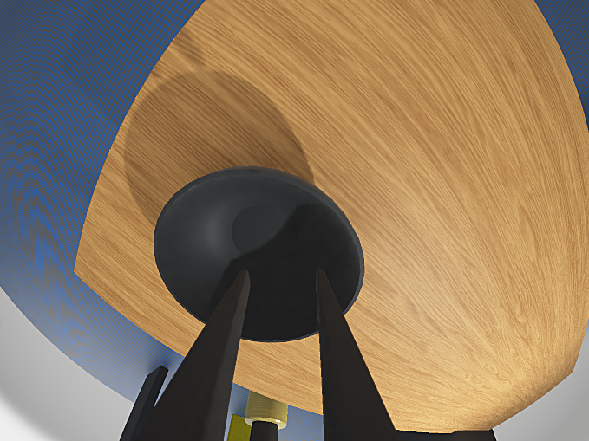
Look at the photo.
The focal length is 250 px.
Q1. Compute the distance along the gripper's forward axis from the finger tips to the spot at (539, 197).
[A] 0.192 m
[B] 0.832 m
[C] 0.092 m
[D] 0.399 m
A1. [C] 0.092 m

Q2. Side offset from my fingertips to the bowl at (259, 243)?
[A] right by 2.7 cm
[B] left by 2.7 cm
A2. [B] left by 2.7 cm

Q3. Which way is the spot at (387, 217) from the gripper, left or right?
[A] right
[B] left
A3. [A] right

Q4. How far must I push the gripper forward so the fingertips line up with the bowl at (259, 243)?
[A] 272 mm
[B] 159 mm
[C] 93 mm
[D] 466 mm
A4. [C] 93 mm

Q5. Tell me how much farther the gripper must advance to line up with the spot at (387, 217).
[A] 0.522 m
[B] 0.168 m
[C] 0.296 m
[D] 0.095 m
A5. [D] 0.095 m

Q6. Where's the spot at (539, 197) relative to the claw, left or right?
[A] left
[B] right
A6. [B] right

